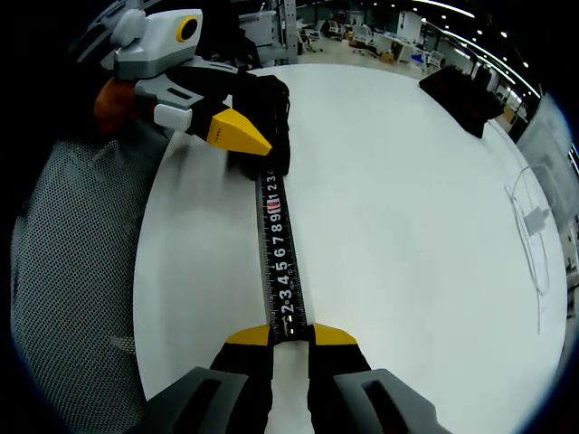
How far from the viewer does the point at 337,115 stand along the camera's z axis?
21.6 cm

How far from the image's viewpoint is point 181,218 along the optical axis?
16.4cm

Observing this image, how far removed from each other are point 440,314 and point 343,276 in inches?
3.86

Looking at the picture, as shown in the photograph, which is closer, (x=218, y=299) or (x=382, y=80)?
(x=218, y=299)

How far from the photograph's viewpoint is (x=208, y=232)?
156 mm

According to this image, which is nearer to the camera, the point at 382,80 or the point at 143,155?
the point at 143,155

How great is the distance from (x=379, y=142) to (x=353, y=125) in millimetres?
41

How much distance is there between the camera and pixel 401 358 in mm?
106

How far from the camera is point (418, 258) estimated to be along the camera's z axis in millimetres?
137

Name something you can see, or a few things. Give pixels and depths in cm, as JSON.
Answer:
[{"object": "case", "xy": [270, 113], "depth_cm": 14.4}, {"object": "blade", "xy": [280, 258], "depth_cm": 12.4}]

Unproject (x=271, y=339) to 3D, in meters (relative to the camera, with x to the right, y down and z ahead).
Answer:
(-0.010, 0.059, 0.091)

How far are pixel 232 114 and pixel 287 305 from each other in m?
0.141

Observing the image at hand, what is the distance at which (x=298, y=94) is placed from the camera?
25.5 centimetres

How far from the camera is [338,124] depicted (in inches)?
8.12

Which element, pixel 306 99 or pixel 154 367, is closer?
pixel 154 367

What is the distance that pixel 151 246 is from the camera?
154mm

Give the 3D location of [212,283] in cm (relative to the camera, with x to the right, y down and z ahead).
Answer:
(-6.3, 4.2, 13.9)
